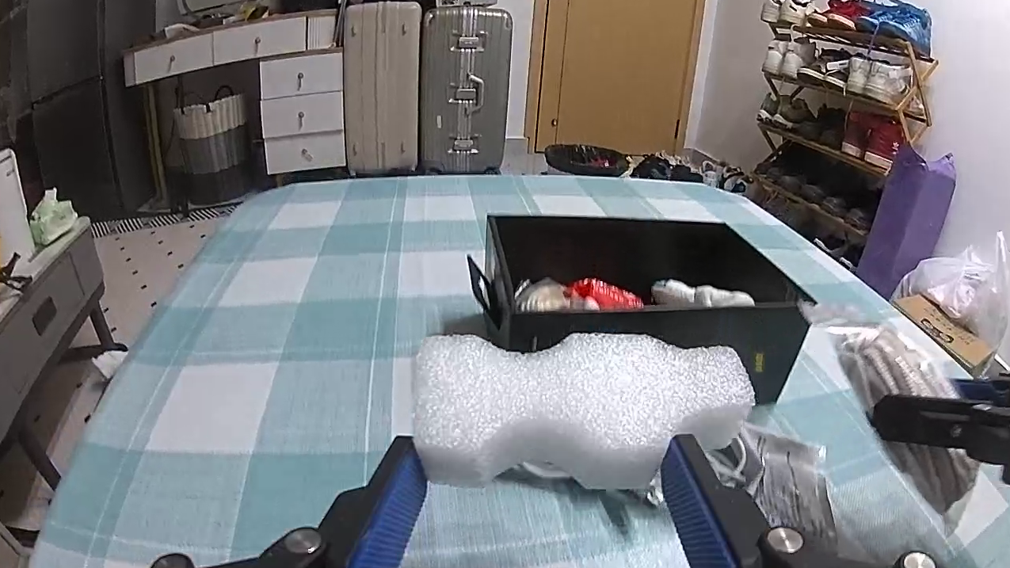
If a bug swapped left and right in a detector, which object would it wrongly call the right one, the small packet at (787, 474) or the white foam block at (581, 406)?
the white foam block
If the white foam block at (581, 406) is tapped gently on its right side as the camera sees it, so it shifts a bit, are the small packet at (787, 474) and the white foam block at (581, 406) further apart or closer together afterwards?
further apart
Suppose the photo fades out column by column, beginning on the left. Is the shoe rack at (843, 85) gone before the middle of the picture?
no
